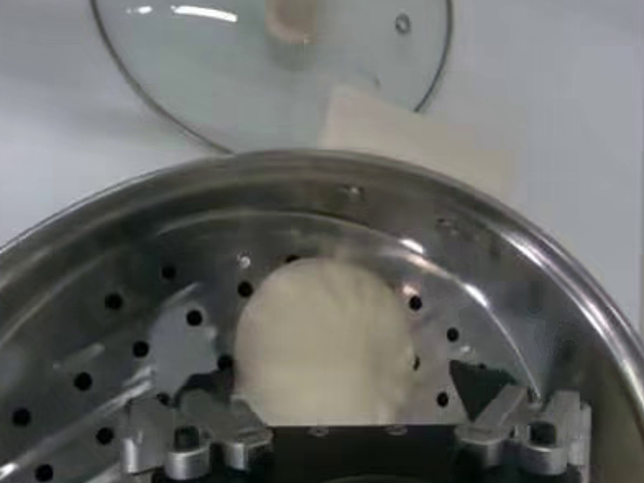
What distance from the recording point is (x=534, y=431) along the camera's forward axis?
15.7 centimetres

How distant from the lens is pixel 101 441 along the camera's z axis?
0.23 m

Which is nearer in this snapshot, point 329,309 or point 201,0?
point 329,309

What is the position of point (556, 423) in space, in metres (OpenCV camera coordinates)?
(0.069, 0.053, 0.158)

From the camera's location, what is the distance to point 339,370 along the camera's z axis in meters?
0.22

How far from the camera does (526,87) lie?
47.5cm

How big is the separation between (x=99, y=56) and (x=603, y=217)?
43.0cm

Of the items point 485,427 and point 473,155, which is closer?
point 485,427

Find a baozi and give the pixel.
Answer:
(321,342)

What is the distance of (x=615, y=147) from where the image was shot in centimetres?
49.0

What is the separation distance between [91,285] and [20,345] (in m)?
0.03

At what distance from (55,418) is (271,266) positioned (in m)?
0.11

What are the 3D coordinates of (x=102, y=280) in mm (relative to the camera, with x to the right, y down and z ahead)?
(-89, 16, 218)

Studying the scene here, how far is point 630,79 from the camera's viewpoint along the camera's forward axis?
50.6 centimetres

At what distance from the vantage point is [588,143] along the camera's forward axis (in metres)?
0.48

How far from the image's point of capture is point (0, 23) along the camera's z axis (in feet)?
1.22

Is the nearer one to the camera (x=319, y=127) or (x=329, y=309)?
(x=329, y=309)

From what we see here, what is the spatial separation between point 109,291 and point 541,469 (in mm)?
169
